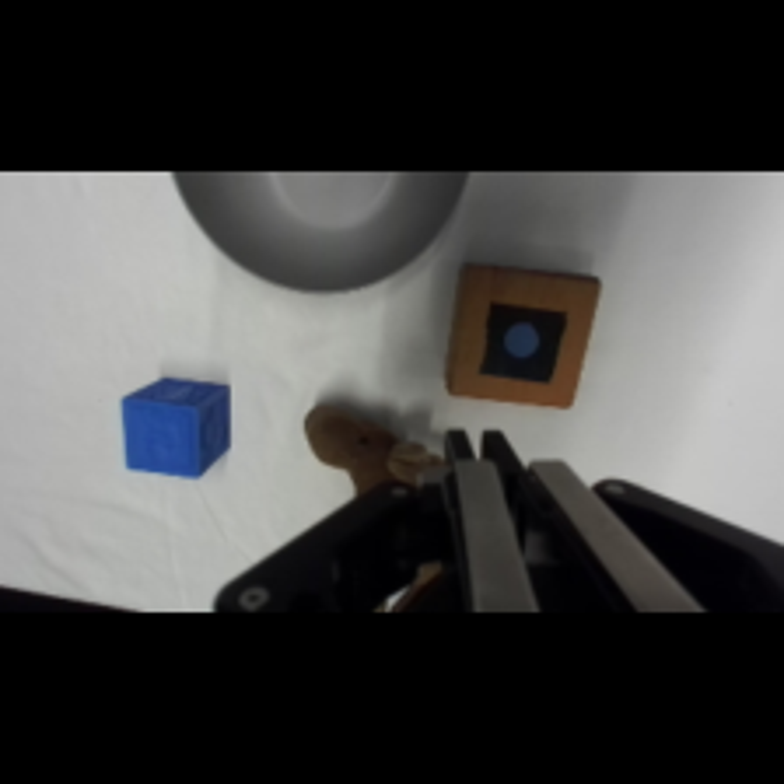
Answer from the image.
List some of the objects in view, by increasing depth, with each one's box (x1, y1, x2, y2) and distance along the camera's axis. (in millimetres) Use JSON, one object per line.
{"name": "brown wooden block", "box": [448, 266, 602, 410], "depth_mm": 286}
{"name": "gray bowl", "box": [175, 172, 469, 290], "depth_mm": 298}
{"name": "brown stuffed animal", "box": [304, 406, 441, 494], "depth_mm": 305}
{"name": "blue cube", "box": [122, 378, 231, 480], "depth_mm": 305}

